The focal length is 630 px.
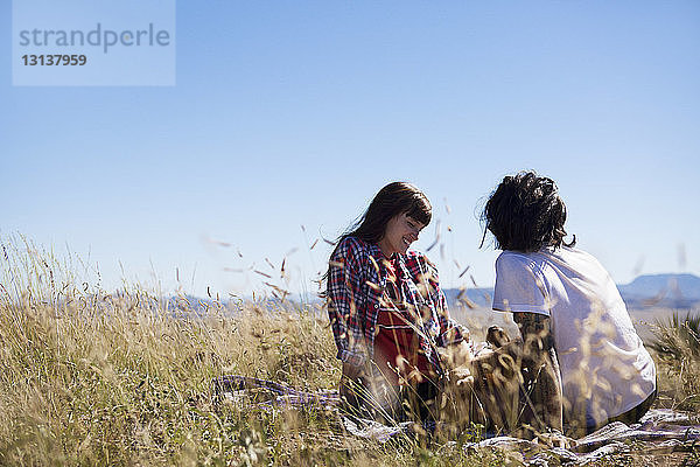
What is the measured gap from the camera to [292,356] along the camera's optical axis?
4.81 metres

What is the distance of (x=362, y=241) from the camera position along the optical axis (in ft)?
11.9

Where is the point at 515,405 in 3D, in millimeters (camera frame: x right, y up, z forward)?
(707, -737, 2697)

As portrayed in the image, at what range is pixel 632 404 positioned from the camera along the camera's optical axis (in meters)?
3.27

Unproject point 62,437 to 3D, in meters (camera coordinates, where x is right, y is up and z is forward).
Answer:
(-1.35, -0.96, 2.96)

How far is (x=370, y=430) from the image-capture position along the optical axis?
282 centimetres

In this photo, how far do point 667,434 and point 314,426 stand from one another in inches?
68.6

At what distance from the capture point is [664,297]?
113 inches

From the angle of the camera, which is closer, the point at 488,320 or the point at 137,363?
the point at 488,320

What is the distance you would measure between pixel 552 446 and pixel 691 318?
3.45 m

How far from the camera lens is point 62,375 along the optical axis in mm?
3855

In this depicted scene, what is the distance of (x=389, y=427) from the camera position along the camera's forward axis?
296 cm

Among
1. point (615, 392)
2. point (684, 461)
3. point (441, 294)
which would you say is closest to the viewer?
point (684, 461)

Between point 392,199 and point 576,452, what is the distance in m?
1.62

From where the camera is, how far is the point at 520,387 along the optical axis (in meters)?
3.01

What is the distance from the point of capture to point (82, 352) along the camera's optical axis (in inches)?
180

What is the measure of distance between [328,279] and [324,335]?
1792mm

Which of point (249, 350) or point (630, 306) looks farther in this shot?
point (249, 350)

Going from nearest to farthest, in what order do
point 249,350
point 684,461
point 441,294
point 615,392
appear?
point 684,461, point 615,392, point 441,294, point 249,350

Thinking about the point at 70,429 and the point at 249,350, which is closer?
the point at 70,429

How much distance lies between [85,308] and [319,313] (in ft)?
6.46

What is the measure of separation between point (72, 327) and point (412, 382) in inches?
122

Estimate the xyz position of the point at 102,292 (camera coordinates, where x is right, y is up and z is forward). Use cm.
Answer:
(-221, -52, 560)
